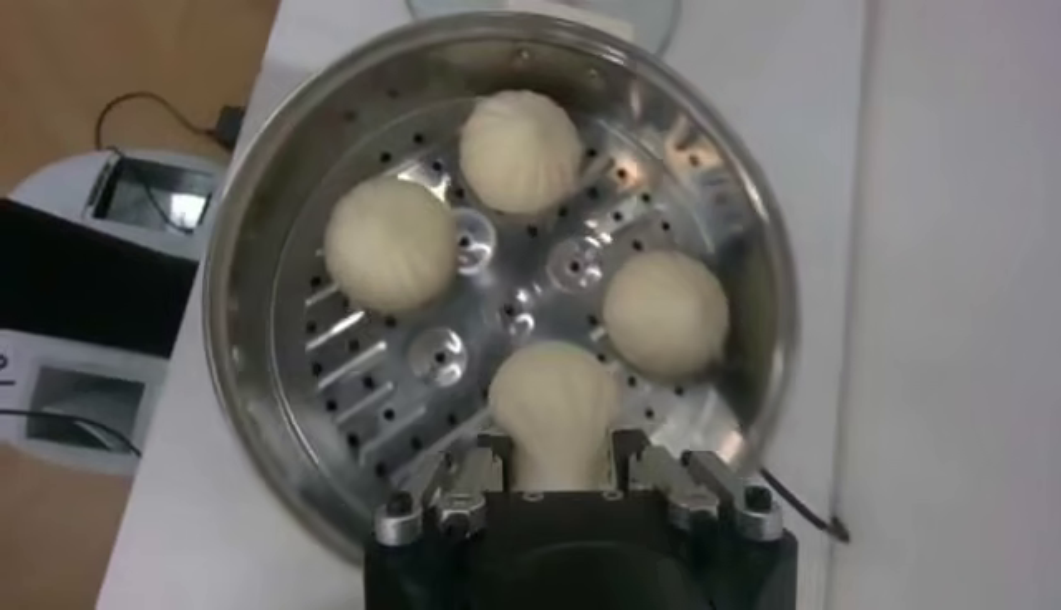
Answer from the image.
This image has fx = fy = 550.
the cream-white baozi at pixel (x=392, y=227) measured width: 7cm
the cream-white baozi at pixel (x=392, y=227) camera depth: 30cm
